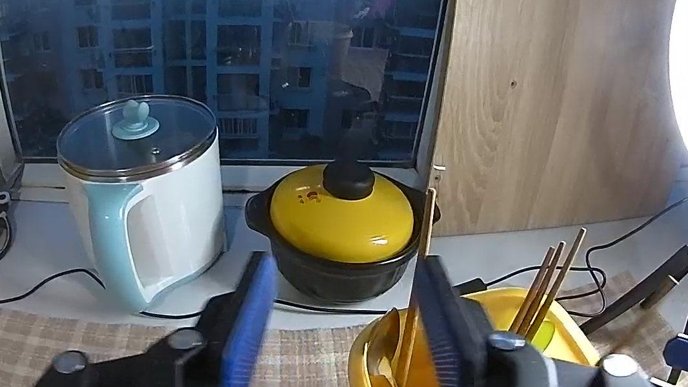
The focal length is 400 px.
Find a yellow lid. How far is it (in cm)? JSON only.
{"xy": [339, 211], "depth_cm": 36.3}
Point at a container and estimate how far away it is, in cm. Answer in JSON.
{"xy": [500, 302], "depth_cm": 23.1}
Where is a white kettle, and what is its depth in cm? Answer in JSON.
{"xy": [138, 161], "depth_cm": 30.4}
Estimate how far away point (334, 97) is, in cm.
52.3
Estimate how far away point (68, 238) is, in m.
0.40
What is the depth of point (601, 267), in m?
0.46
